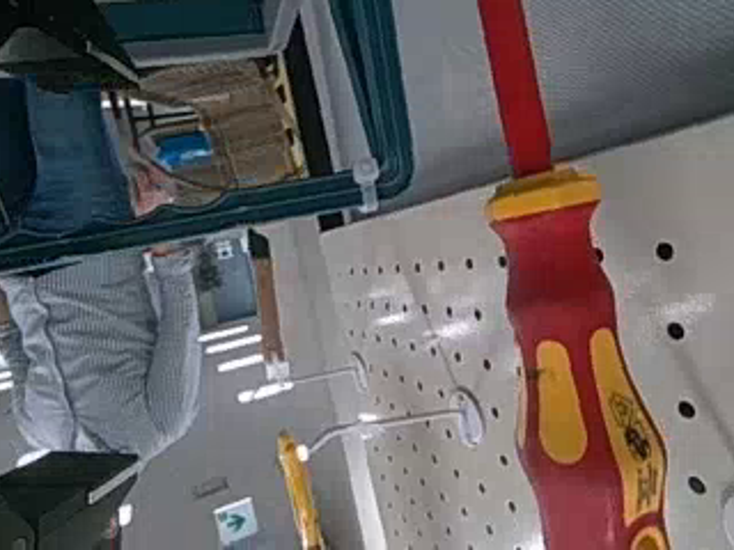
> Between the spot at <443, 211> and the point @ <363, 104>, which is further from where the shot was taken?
The spot at <443, 211>, by depth.
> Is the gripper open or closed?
It looks open, with the dark parts at the left edge spread well apart.
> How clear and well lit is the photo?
It is fairly well lit by indoor lights, with glare on the shiny surfaces, but the image is somewhat soft and grainy.
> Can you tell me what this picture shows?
A tilted view of a pale pegboard with hooks and hand tools, including a red and yellow screwdriver in front, with a person in a striped top and blue jeans in the background.
